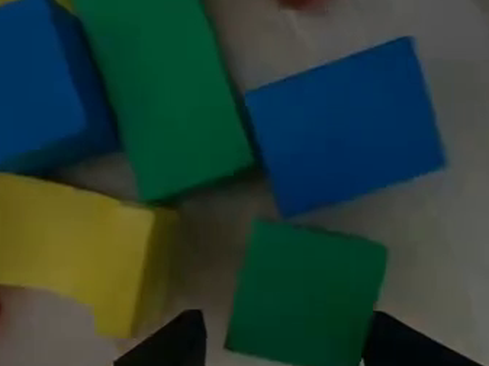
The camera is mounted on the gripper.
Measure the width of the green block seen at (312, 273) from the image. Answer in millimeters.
25 millimeters
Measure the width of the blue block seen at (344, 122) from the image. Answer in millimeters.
33 millimeters
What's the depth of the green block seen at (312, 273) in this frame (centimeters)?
8.8 centimeters
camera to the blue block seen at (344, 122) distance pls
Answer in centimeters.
9.0 centimeters
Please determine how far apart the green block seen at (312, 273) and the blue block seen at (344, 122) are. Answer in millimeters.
30 millimeters
